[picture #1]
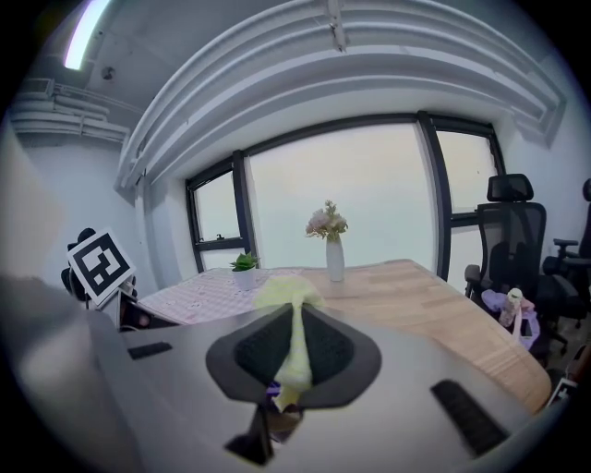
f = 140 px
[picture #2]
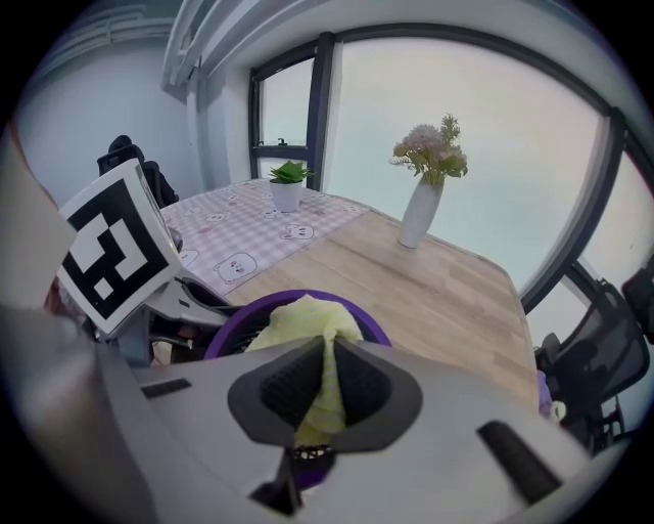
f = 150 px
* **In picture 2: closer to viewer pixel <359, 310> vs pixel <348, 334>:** Pixel <348, 334>.
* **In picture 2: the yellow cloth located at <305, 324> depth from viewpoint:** 10.5 centimetres.
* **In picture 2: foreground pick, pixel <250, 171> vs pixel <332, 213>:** Pixel <332, 213>.
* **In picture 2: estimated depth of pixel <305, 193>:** 66.8 centimetres.
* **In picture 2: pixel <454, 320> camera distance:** 22.9 centimetres.
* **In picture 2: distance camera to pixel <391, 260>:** 34.7 centimetres.
